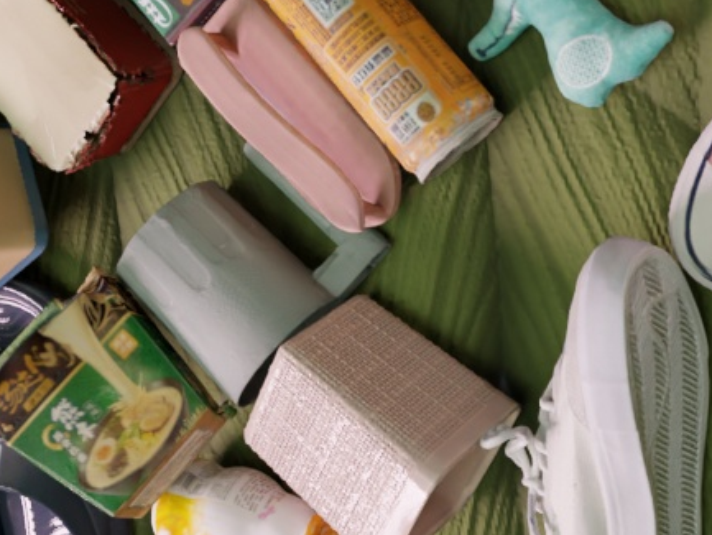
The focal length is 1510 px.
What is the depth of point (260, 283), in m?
0.804
